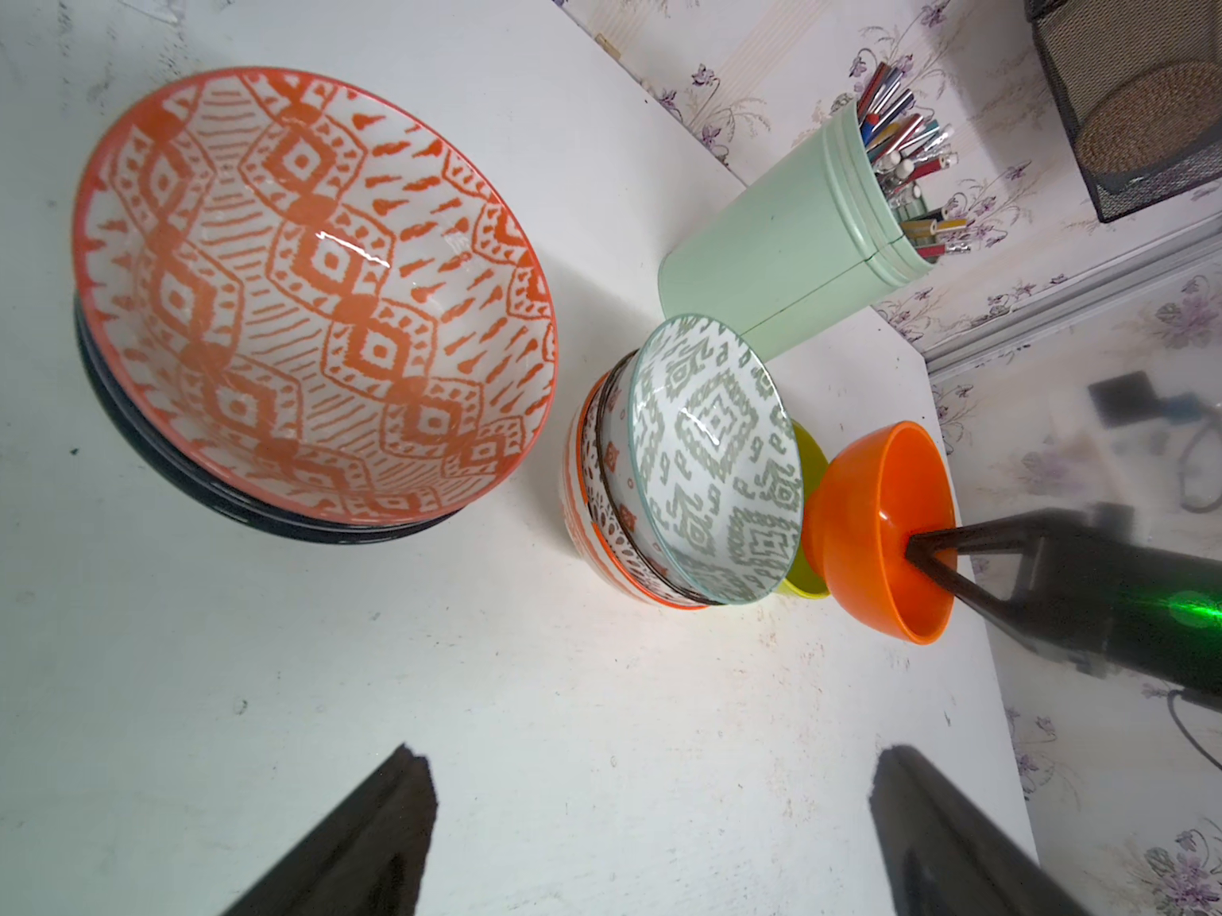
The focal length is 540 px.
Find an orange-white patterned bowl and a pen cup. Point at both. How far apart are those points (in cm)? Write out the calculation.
Orange-white patterned bowl: at (315, 295), depth ≈ 17.9 cm
Pen cup: at (802, 253), depth ≈ 31.2 cm
Offset in the image plane ≈ 20.9 cm
Depth offset = 31.2 - 17.9 = 13.3 cm
Distance = sqrt(offset in the image plane^2 + depth offset^2) = sqrt(20.9^2 + 13.3^2) = 24.8 cm
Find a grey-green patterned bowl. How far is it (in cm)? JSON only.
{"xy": [701, 454], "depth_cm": 26.8}
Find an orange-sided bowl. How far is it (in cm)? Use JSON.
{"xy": [866, 508], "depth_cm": 26.9}
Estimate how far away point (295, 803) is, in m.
0.17
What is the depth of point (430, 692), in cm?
21.0
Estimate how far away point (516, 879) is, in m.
0.21
